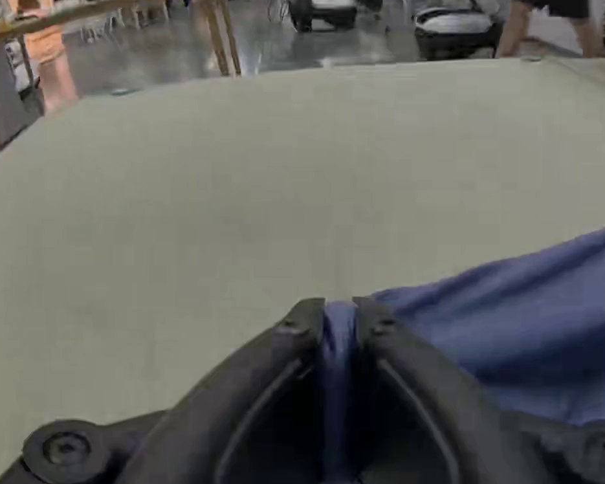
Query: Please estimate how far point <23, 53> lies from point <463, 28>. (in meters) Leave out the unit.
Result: 3.207
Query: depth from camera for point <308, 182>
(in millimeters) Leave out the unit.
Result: 541
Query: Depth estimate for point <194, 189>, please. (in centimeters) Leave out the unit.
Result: 55.6
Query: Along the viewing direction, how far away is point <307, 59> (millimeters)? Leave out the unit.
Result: 2701
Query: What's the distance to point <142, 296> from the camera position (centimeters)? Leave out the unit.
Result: 40.1
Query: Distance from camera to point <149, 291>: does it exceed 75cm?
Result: No
